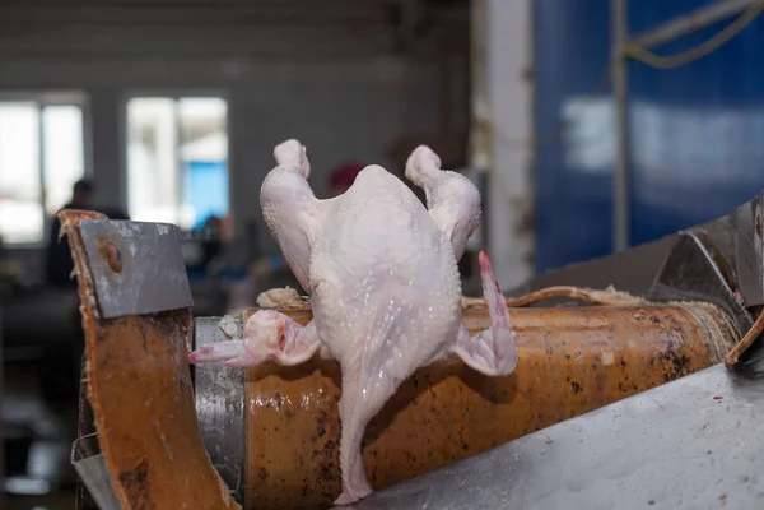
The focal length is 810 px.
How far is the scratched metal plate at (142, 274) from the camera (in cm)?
95.2
